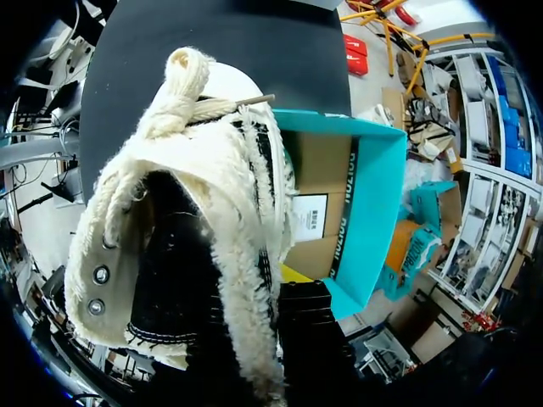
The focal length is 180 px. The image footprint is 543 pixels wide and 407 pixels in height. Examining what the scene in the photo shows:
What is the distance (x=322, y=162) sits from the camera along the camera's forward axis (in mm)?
372

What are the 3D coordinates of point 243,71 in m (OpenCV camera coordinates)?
(-0.057, -0.260, 0.287)

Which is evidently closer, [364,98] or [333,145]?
[333,145]

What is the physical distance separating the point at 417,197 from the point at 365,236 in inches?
49.13

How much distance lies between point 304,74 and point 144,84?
1.131ft

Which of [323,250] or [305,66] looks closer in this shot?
[305,66]

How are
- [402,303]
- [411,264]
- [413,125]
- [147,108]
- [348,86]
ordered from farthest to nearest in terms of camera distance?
[402,303] > [413,125] > [411,264] > [348,86] > [147,108]

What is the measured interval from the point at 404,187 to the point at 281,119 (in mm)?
1404

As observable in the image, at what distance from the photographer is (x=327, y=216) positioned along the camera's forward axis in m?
0.413

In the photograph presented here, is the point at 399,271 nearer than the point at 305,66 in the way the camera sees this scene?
No

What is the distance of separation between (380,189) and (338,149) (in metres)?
0.130

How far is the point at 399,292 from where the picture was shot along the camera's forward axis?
117.6 centimetres

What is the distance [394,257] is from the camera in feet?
3.632

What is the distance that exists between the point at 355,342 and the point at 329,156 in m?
1.156

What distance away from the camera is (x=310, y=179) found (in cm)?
37.8

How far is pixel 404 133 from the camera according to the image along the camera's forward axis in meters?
0.227

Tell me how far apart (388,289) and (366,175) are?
1.459 metres

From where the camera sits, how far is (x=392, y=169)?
0.268 meters

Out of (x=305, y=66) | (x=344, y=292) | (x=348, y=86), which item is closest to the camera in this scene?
(x=305, y=66)

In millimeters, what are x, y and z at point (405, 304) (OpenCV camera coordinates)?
(2270, 1770, 2041)

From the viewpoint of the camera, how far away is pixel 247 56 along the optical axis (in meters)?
0.276

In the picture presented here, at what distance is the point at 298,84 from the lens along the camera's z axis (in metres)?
0.316

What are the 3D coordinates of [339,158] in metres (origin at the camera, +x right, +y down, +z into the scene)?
(0.151, -0.096, 0.376)
